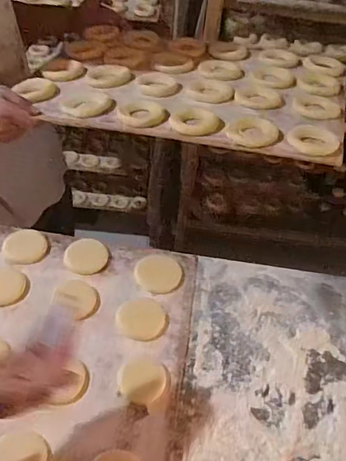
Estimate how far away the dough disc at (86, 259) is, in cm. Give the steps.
Edge pixels: (63, 257), (110, 257)
True span ~ 7.6 cm
Span in pixels = 110 - 63 = 47 px
Focal length ~ 450 px
Depth = focal length * true span / span in pixels = 450 * 7.6 / 47 = 72.8 cm
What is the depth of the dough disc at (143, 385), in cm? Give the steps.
Edge pixels: (117, 382), (169, 382)
True span ~ 7.0 cm
Span in pixels = 169 - 117 = 52 px
Depth = focal length * true span / span in pixels = 450 * 7.0 / 52 = 60.6 cm
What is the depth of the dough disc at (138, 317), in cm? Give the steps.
Edge pixels: (115, 320), (168, 320)
True span ~ 7.8 cm
Span in pixels = 168 - 115 = 53 px
Depth = focal length * true span / span in pixels = 450 * 7.8 / 53 = 66.2 cm
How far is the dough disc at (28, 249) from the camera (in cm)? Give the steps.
Edge pixels: (1, 247), (49, 247)
True span ~ 7.7 cm
Span in pixels = 49 - 1 = 48 px
Depth = focal length * true span / span in pixels = 450 * 7.7 / 48 = 72.2 cm
